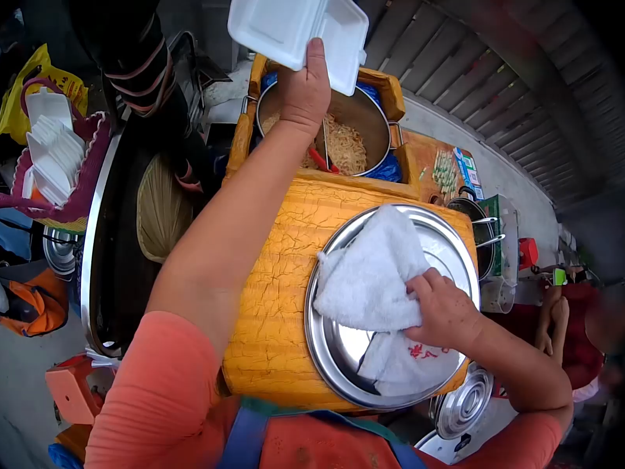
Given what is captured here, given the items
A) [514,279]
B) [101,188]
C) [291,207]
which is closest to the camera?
[101,188]

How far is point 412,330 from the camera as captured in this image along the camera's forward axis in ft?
0.996

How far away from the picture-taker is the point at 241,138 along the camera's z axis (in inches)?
17.98

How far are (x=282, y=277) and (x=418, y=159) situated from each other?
0.854 meters

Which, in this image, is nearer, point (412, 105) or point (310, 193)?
point (310, 193)

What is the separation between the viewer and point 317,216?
37.7 centimetres

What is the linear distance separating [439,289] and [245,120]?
19.05 inches

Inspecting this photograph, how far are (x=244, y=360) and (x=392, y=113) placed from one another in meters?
0.687

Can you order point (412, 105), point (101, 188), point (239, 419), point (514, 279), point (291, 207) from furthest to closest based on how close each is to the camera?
point (412, 105) > point (514, 279) > point (291, 207) > point (101, 188) > point (239, 419)

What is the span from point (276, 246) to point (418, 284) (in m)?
0.215

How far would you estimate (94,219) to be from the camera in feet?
0.727

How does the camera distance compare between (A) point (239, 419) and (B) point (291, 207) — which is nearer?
(A) point (239, 419)

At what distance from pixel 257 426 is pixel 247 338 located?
0.479 feet

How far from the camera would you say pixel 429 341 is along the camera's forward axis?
27.6cm

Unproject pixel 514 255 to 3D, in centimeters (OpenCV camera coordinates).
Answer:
(88.0, 7.7, 76.2)

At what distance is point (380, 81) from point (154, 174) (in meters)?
0.644

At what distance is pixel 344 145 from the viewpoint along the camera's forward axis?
0.726 metres

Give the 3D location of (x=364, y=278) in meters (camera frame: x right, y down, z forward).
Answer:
(0.072, 0.061, 0.326)

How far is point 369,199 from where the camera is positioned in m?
0.404

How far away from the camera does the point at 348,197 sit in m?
0.396

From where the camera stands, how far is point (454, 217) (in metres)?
0.450

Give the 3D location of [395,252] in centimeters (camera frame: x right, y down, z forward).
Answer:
(12.7, 2.7, 35.2)

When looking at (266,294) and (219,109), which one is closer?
(266,294)
